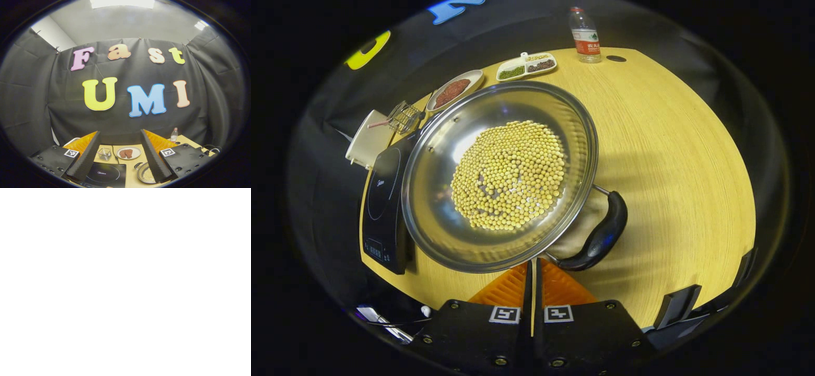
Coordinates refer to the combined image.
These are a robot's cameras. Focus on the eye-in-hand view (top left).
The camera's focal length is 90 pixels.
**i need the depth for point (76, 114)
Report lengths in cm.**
76.5 centimetres

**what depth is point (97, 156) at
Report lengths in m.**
0.516 metres

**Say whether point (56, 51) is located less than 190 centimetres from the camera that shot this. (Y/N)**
Y

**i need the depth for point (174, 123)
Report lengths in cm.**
78.4 centimetres

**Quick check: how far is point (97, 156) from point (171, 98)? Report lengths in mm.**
1006 millimetres

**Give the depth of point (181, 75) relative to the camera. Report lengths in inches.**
34.7 inches

